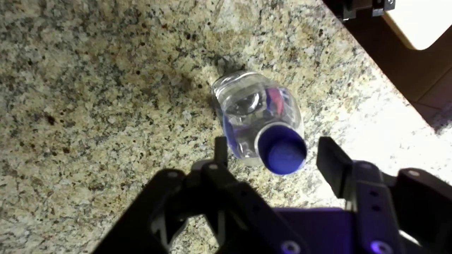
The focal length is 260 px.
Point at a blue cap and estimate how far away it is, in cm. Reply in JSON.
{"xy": [281, 145], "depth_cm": 16.6}
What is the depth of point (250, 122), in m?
0.198
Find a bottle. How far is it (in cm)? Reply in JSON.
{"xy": [256, 108], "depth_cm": 20.3}
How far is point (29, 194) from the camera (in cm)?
33.8
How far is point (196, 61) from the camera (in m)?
0.314
